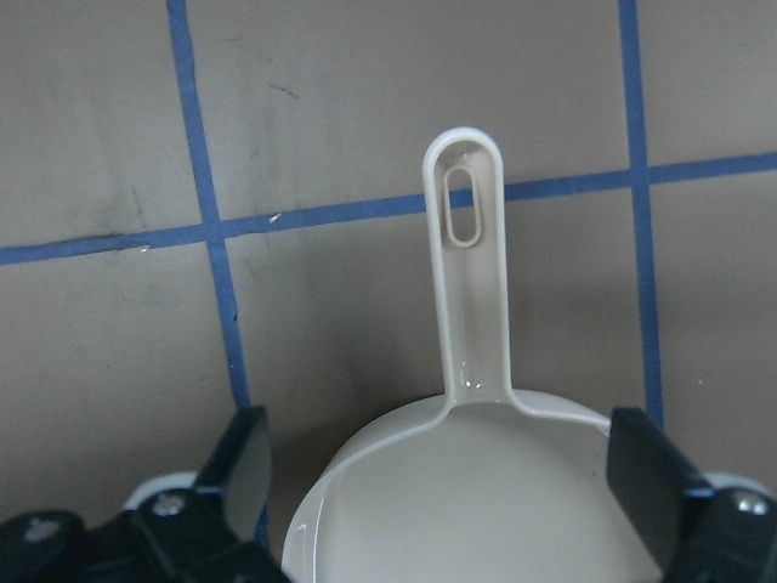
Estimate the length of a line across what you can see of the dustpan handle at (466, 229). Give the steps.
Real span ≈ 15.3 cm
Endpoints: (459, 128), (480, 401)
Span in the image = √((480 − 459)² + (401 − 128)²) = 274 px
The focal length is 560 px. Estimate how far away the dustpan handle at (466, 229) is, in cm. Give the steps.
Depth = focal length × real span / span in the image = 560 × 15.3 / 274 = 31.3 cm
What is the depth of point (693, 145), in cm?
30.7
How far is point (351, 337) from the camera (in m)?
0.318
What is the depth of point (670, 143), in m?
0.307
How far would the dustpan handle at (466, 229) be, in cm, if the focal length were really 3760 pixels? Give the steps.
Depth = focal length × real span / span in the image = 3760 × 15.3 / 274 = 210.0 cm
